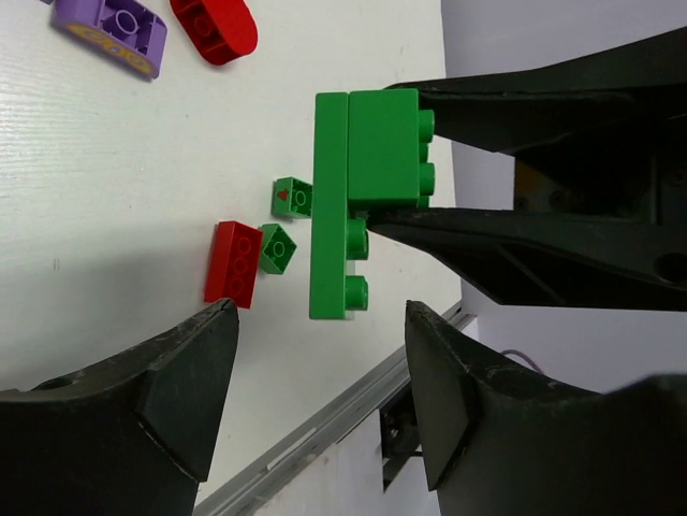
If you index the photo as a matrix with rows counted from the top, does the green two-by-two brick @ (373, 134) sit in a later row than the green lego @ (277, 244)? no
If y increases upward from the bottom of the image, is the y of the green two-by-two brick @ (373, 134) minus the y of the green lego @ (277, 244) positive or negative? positive
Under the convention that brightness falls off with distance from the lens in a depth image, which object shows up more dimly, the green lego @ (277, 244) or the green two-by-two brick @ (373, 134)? the green lego
